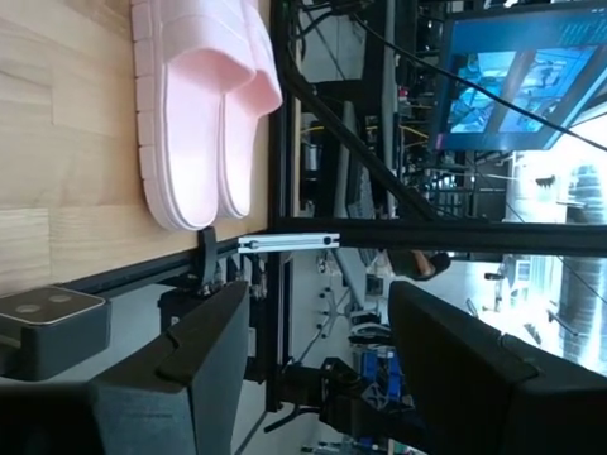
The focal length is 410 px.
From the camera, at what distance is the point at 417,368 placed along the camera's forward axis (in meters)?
0.090

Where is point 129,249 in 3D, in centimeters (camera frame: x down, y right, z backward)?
(1.6, -12.9, -29.7)

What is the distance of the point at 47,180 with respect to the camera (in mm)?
224

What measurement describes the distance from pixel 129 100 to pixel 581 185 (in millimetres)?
4325

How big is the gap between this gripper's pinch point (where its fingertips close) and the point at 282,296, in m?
0.534

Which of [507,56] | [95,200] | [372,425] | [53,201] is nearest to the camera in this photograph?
[53,201]

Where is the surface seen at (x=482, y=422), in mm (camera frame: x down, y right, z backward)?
(32, 29, -67)

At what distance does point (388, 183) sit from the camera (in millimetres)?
555

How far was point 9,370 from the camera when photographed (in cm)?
16.7

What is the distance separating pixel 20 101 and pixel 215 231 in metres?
0.230

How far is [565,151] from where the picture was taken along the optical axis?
12.772ft

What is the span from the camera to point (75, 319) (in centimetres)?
18.2

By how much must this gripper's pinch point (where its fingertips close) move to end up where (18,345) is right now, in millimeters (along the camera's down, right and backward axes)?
(30, -127, -57)

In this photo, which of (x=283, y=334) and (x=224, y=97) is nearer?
(x=224, y=97)

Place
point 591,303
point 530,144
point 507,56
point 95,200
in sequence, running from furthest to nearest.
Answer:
point 591,303 > point 530,144 > point 507,56 > point 95,200

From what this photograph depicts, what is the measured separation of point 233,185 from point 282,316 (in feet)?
1.008

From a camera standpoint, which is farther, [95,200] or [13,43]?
[95,200]

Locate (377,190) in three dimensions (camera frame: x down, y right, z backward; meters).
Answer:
(-0.112, 0.220, -1.239)

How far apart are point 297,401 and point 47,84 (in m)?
0.553

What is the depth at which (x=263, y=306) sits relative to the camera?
2.009ft

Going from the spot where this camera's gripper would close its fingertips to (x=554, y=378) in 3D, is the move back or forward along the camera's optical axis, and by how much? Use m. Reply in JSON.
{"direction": "back", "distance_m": 0.050}

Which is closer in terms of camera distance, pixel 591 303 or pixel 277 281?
pixel 277 281

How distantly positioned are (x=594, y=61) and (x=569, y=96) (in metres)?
0.152

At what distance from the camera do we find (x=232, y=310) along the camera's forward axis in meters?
0.084

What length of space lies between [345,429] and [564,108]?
1.079m

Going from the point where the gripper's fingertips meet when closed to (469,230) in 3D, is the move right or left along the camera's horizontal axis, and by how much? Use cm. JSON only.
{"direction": "right", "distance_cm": 20.5}

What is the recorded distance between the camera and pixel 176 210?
0.308 meters
